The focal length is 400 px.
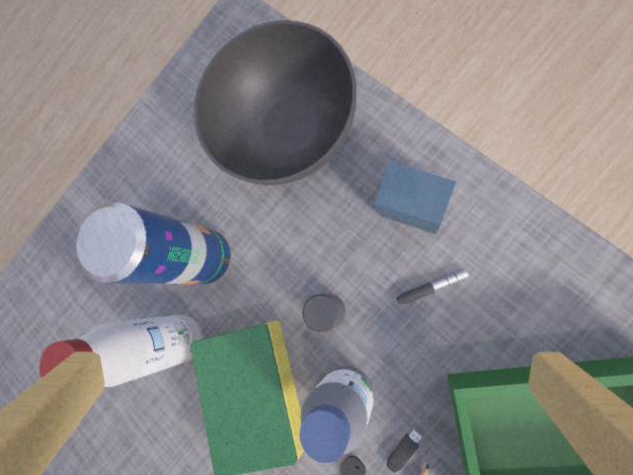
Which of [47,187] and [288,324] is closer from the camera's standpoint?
[288,324]

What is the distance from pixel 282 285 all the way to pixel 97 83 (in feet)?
5.022

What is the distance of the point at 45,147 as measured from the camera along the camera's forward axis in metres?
1.519

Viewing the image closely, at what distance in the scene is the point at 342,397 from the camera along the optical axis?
0.263 metres

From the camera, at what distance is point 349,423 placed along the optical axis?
25.2 cm

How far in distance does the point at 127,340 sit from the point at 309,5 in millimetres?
1366

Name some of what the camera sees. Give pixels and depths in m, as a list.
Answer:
- can (149, 248): 0.255 m
- plug (429, 288): 0.324 m
- cylinder (323, 312): 0.315 m
- block (413, 198): 0.293 m
- bottle (336, 414): 0.242 m
- sponge (248, 400): 0.317 m

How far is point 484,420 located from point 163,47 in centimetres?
158.2

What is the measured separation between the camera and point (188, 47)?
41.7cm

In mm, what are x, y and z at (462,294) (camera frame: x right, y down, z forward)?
(120, 47, 327)

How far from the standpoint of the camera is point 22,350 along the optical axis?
0.417 metres

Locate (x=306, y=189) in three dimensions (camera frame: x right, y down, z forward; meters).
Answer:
(-0.010, -0.044, 0.368)

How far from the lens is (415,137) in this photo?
13.84 inches

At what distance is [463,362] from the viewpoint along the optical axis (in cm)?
32.1

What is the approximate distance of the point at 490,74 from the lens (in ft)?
3.851

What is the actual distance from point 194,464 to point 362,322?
202mm

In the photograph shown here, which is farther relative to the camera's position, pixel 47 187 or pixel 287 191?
pixel 47 187

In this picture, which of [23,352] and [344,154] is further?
[23,352]
